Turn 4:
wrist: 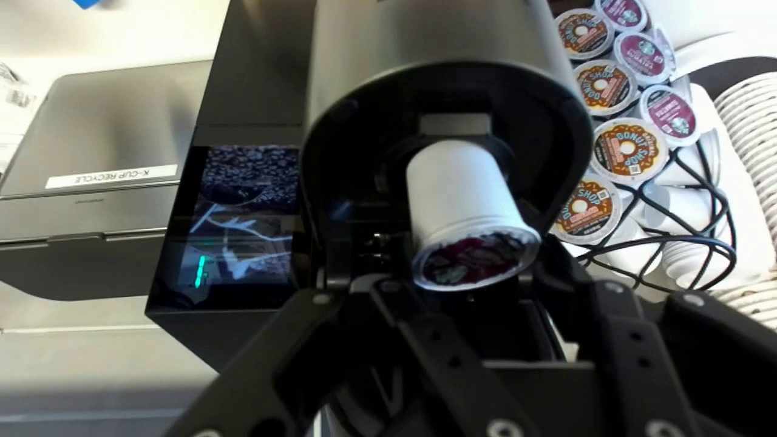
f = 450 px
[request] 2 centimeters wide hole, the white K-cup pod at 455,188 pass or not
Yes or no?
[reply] no
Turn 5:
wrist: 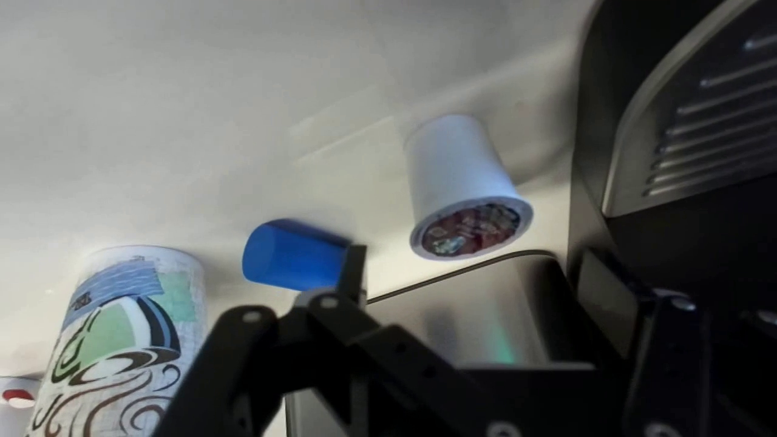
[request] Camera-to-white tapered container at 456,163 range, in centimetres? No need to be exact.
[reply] The white tapered container at 456,163 sits about 16 centimeters away.
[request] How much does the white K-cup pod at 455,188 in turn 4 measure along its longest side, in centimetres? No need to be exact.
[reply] I'd say 5 centimeters.
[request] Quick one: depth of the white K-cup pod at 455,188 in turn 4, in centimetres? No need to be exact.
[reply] About 15 centimeters.
